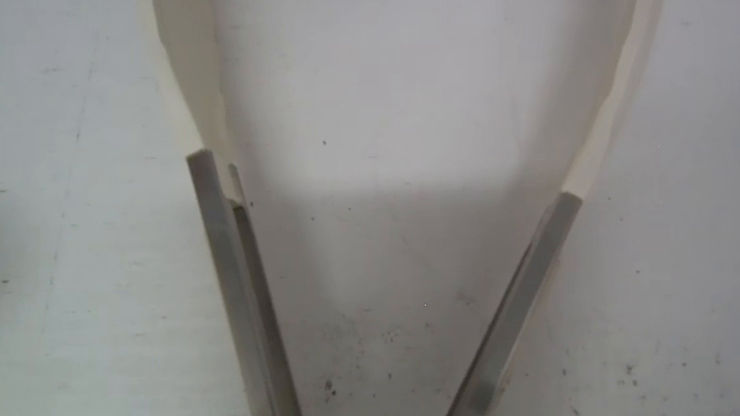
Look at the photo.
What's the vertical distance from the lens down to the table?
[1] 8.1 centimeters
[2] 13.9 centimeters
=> 2
